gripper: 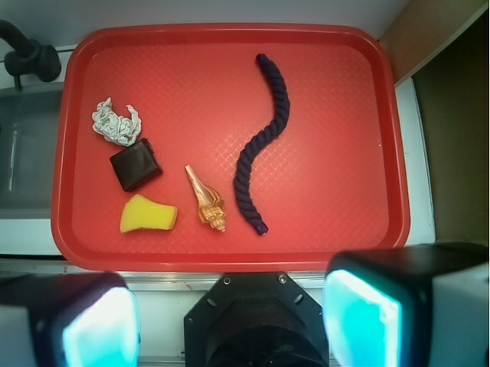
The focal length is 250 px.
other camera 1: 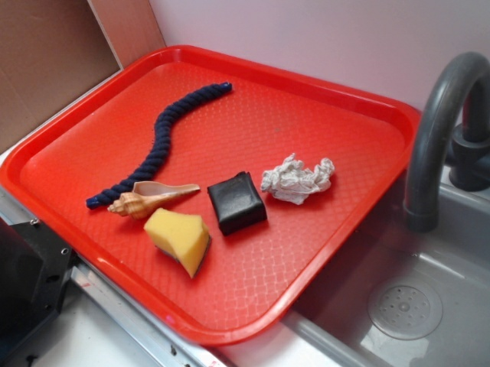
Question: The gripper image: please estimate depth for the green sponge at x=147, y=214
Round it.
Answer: Approximately 26 centimetres

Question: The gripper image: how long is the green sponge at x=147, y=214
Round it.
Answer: Approximately 6 centimetres

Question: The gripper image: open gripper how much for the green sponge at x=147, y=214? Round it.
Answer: Approximately 3 centimetres

